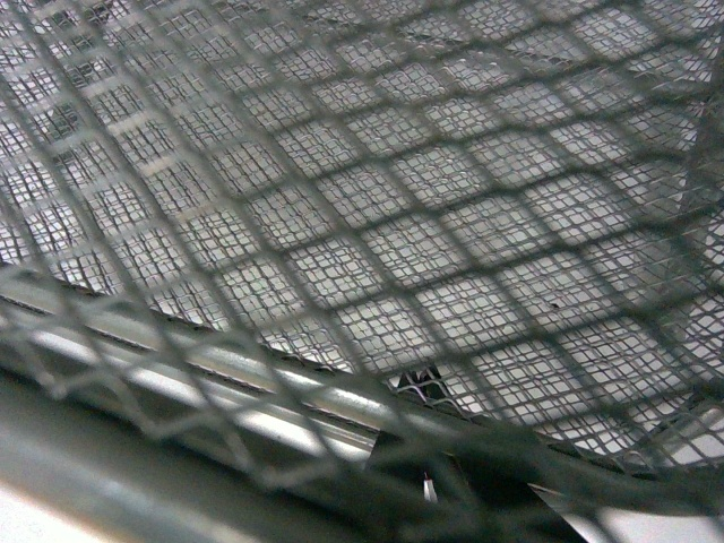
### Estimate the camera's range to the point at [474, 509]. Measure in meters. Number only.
0.065

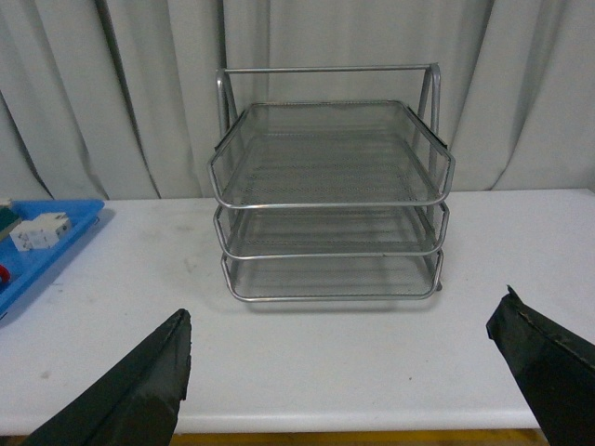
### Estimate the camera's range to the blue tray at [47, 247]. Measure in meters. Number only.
0.591

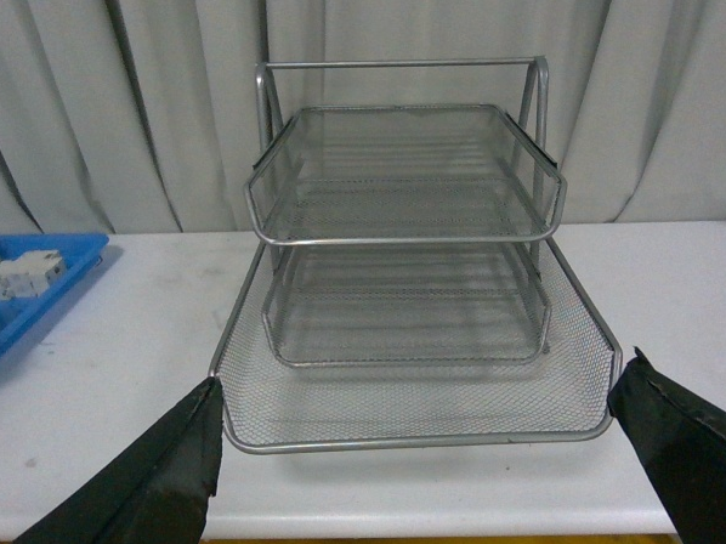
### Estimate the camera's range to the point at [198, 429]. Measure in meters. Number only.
0.085

